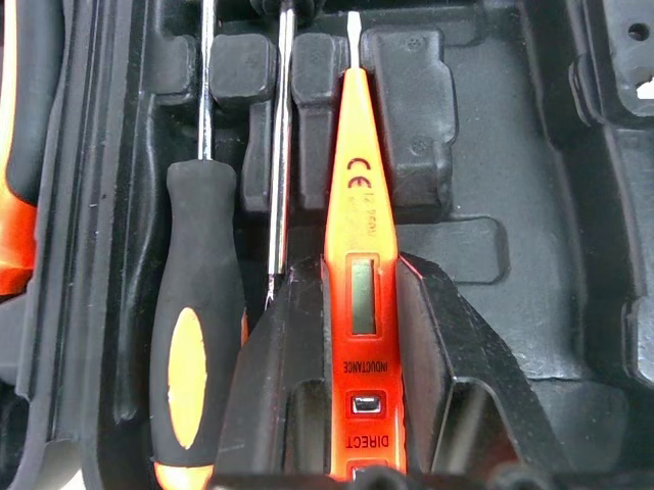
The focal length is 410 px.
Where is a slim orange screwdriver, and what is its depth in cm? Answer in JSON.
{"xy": [360, 239], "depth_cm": 9.4}
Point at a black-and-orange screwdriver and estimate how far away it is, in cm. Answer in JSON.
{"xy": [200, 303], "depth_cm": 9.6}
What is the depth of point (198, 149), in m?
0.111
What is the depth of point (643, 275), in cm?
9.1
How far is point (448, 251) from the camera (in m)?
0.113
